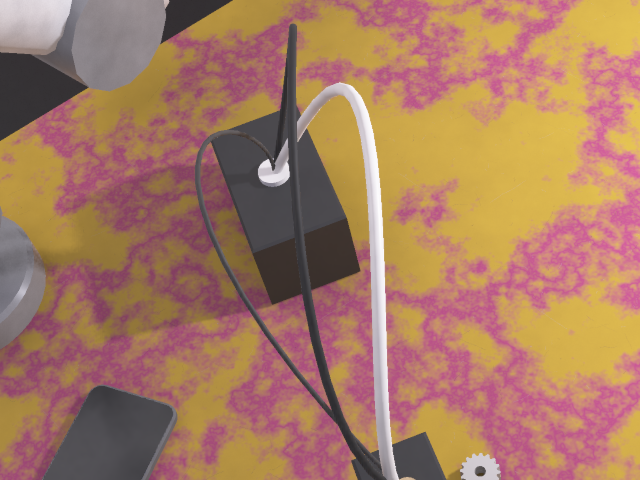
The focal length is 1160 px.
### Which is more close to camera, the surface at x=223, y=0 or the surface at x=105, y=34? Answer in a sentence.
The nearer one is the surface at x=105, y=34.

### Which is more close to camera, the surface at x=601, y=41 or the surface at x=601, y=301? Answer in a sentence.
The nearer one is the surface at x=601, y=301.

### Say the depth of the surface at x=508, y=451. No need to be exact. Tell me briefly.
Estimated at 83 cm.

